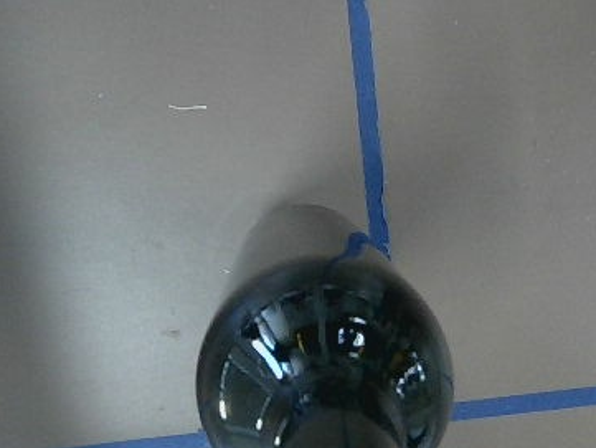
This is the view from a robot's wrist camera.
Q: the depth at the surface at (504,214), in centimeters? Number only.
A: 38.0
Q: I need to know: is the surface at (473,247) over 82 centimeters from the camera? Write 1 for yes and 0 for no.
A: 0
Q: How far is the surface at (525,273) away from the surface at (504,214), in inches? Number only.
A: 1.3
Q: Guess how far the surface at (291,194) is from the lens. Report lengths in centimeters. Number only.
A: 37.8
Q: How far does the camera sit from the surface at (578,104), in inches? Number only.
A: 14.7
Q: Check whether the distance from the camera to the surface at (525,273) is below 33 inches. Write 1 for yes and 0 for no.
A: 1
